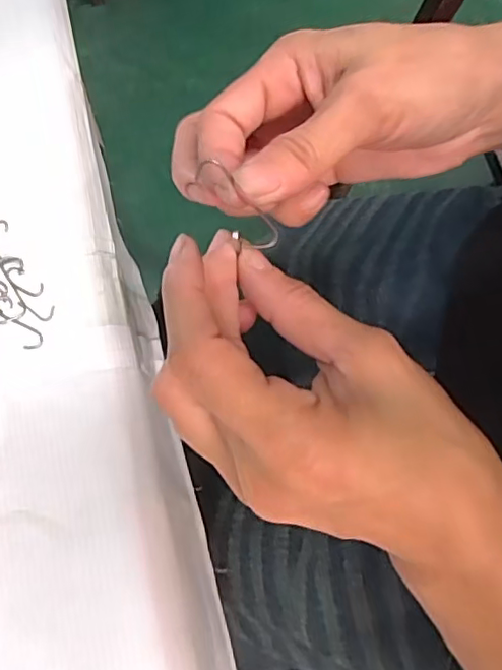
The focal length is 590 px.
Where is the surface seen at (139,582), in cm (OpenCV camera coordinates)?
(-6.0, 12.1, 32.5)

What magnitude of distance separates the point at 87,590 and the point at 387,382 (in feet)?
0.67

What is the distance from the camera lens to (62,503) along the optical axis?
32.1 centimetres

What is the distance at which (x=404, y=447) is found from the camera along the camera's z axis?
189 mm

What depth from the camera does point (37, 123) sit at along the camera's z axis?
0.37 m

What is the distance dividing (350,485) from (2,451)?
0.21m

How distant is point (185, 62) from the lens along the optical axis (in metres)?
1.32

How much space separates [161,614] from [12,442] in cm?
11.4

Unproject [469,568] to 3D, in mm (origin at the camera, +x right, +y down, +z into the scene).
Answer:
(63, 66, 208)

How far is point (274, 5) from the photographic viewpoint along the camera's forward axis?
4.854 feet

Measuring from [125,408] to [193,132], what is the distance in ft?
0.56

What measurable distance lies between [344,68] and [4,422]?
0.25 meters

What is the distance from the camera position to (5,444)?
32.1cm

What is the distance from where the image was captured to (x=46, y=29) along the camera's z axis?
0.38m

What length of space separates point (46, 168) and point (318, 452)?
0.907ft

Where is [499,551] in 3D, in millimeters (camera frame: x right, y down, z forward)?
(71, 61, 207)

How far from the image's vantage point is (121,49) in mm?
1286

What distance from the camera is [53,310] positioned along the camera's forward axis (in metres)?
0.34
